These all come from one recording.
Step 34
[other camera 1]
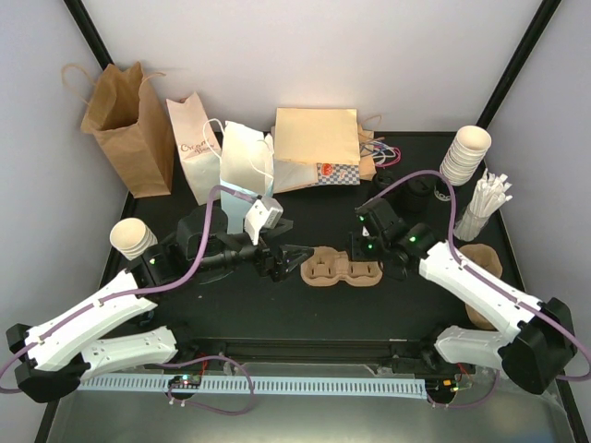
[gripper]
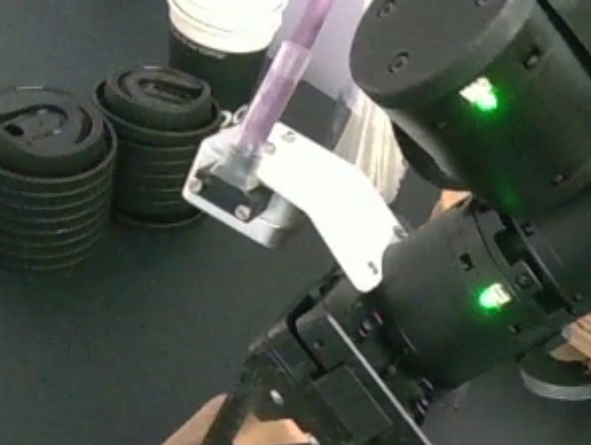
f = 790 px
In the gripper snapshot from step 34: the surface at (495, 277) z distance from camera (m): 0.243
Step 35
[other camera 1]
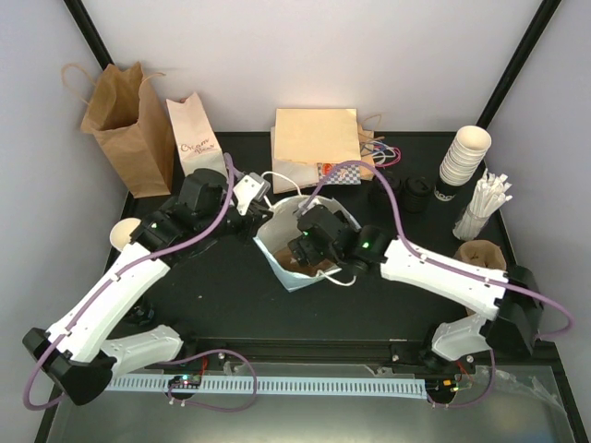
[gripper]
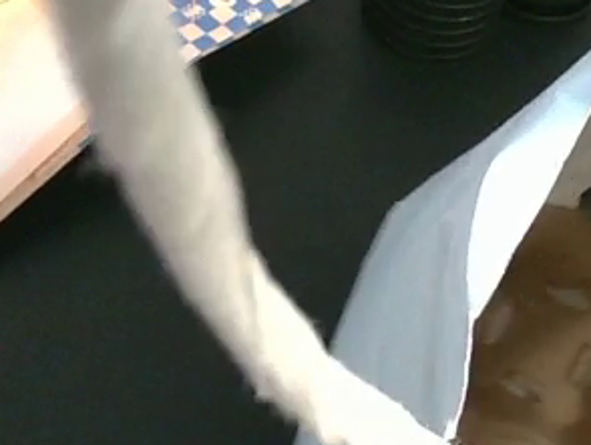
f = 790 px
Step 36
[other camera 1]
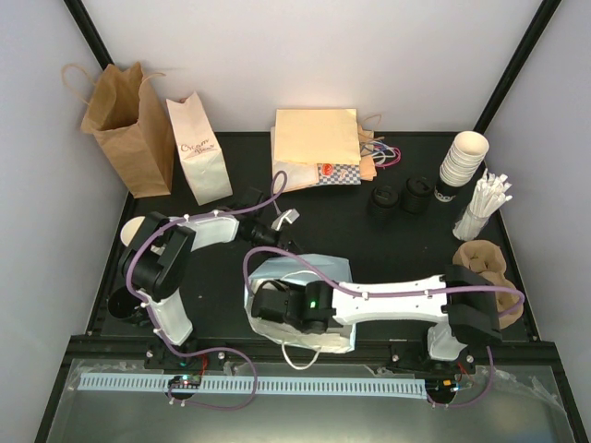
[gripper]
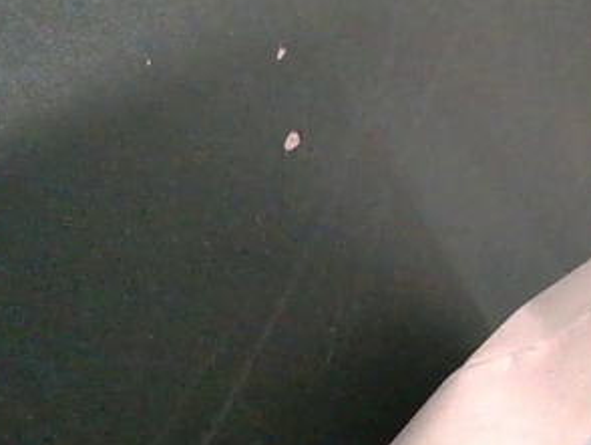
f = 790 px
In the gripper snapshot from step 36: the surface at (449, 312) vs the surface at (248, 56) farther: surface at (449, 312)
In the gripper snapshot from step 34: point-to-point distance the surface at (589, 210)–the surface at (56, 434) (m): 0.351
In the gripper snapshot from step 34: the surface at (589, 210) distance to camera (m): 0.226
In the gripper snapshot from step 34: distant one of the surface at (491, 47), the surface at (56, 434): surface at (56, 434)
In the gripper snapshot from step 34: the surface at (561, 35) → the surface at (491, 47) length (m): 0.022
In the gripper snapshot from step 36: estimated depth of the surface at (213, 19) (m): 0.149
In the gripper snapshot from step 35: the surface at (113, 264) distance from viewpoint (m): 0.424
